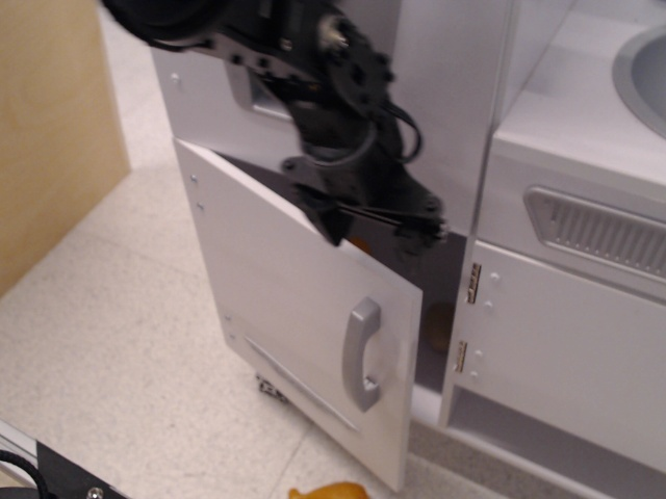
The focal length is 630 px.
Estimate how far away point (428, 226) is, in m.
0.355
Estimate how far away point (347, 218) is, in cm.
42.6
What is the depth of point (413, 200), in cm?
34.4
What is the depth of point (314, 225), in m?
0.406
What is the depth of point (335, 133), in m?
0.306
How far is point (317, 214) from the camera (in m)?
0.391
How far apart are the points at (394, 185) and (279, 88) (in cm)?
8.8
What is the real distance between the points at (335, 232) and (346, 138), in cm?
11.8
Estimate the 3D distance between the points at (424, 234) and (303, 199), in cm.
7.7
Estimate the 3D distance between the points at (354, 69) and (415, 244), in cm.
10.8
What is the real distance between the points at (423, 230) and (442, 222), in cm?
1.2
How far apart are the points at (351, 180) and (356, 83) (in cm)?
6.4
